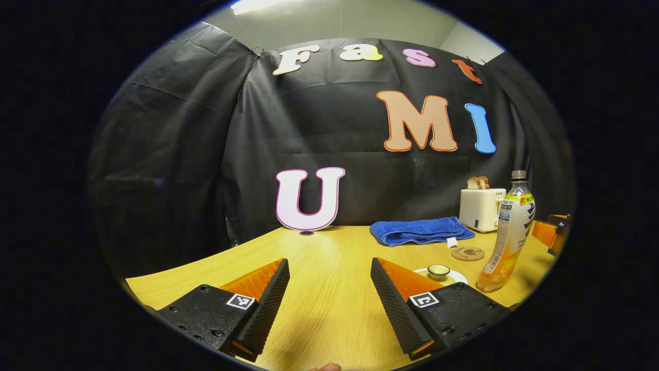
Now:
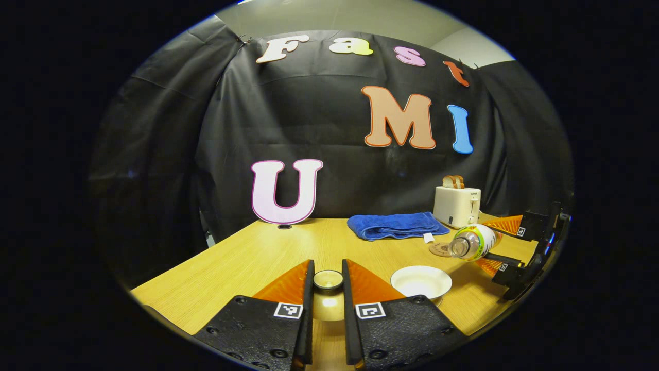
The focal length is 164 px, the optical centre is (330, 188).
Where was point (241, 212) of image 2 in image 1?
[265, 219]
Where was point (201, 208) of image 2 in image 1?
[226, 215]
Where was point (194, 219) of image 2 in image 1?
[219, 224]
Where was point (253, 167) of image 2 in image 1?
[277, 176]
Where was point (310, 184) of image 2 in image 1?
[332, 191]
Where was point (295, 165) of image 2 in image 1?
[318, 173]
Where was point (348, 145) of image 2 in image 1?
[369, 151]
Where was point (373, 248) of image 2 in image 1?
[393, 253]
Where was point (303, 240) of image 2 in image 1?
[323, 245]
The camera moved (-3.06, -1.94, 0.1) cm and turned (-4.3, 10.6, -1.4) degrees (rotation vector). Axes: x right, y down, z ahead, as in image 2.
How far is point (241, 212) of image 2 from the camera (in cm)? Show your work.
Match in image 1: (265, 219)
Lens distortion: too large to triangulate
Estimated depth ≈ 65.0 cm
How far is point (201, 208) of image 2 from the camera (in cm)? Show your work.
Match in image 1: (226, 215)
Lens distortion: too large to triangulate
Estimated depth ≈ 55.9 cm
